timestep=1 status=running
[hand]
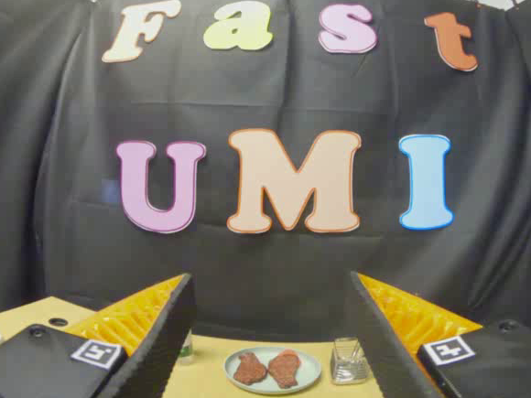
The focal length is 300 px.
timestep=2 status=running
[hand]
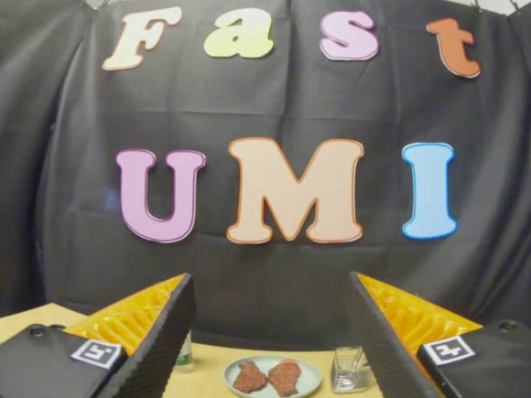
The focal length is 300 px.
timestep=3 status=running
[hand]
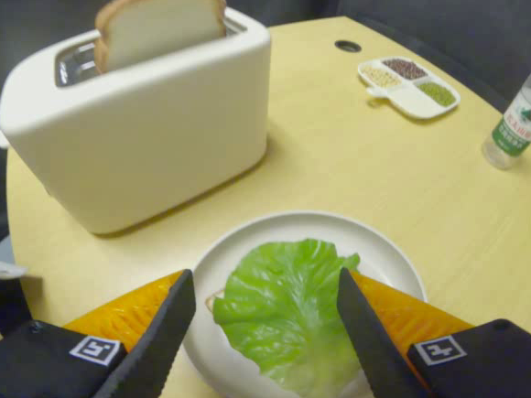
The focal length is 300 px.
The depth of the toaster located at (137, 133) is 18.4 cm.
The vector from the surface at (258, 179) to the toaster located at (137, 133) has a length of 16.3 cm.
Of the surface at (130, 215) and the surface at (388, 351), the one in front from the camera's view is the surface at (388, 351).
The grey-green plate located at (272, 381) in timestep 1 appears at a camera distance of 50.5 cm.
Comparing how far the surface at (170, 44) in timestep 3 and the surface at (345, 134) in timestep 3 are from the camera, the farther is the surface at (345, 134) in timestep 3.
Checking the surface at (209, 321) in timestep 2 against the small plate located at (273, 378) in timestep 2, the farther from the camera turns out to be the surface at (209, 321) in timestep 2.
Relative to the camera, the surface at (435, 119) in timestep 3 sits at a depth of 39.5 cm.
